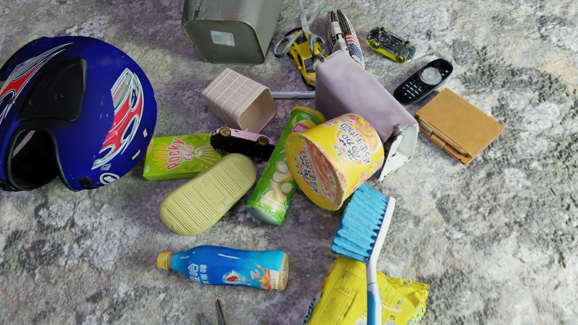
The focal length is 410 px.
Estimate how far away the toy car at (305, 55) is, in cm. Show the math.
Opposite edges: (285, 34), (315, 85)
True size: about 12.3 cm
Size in pixels = sqrt((315 - 285)^2 + (85 - 34)^2) = 59 px
Depth = focal length * true size / size in pixels = 410 * 12.3 / 59 = 85.5 cm
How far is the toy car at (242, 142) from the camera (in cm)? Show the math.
Opposite edges: (210, 137), (272, 151)
True size: about 12.0 cm
Size in pixels = sqrt((272 - 210)^2 + (151 - 137)^2) = 64 px
Depth = focal length * true size / size in pixels = 410 * 12.0 / 64 = 76.9 cm
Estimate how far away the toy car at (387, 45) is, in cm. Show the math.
Opposite edges: (368, 33), (413, 56)
True size: about 10.6 cm
Size in pixels = sqrt((413 - 368)^2 + (56 - 33)^2) = 51 px
Depth = focal length * true size / size in pixels = 410 * 10.6 / 51 = 85.2 cm
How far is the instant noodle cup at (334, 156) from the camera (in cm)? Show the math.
Opposite edges: (299, 187), (366, 120)
True size: about 15.2 cm
Size in pixels = sqrt((366 - 299)^2 + (187 - 120)^2) = 95 px
Depth = focal length * true size / size in pixels = 410 * 15.2 / 95 = 65.6 cm
